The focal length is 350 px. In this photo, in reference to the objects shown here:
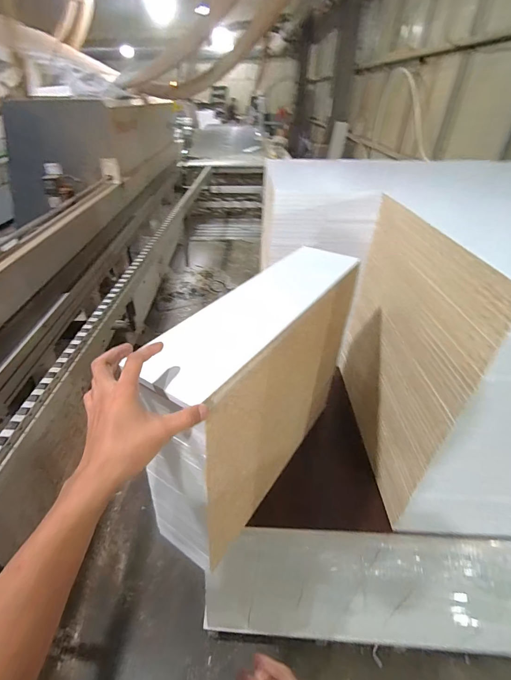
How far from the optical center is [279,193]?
1.56 metres

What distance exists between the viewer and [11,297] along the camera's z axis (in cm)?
108.0

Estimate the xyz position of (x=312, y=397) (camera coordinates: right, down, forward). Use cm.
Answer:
(13.5, 14.2, 86.0)

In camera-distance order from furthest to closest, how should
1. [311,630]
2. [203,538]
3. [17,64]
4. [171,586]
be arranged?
[17,64] > [171,586] > [311,630] > [203,538]

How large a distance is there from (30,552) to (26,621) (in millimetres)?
50

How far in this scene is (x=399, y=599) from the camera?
3.099ft

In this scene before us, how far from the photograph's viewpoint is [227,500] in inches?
23.41

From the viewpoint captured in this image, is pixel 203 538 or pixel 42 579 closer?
pixel 42 579

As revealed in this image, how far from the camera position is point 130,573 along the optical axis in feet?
4.60

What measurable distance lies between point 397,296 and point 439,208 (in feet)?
4.68

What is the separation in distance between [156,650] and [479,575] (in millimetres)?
1034

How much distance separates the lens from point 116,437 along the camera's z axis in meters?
0.33

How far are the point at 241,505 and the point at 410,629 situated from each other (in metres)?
0.78

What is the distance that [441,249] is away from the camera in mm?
653

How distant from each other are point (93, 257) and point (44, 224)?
0.29 metres

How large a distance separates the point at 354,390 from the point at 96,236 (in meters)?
1.43

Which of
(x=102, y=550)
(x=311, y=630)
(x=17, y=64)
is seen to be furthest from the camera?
(x=17, y=64)

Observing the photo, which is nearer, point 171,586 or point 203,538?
point 203,538

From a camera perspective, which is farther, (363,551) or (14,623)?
(363,551)

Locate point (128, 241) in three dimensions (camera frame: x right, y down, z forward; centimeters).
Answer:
(-84.5, -64.7, 221.9)

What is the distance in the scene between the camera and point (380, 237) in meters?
0.91

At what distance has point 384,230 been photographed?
0.88 m

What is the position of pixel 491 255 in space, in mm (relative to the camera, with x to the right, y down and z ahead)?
(1196, -435, 1882)
